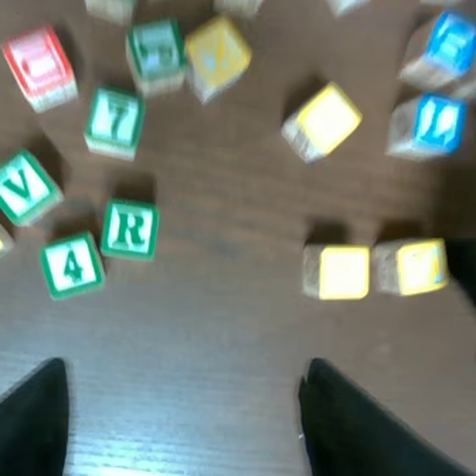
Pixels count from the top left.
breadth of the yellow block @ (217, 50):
34 millimetres
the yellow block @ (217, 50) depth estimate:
271 millimetres
